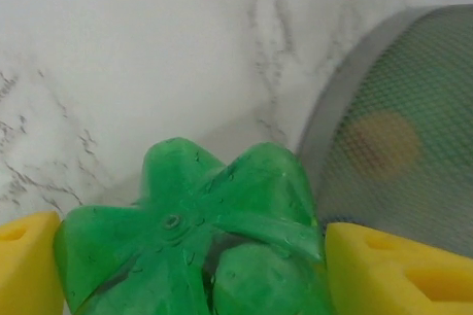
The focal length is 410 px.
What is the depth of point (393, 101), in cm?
17.7
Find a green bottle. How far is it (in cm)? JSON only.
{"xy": [205, 273], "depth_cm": 7.4}
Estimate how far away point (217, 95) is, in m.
0.17
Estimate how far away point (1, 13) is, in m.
0.12
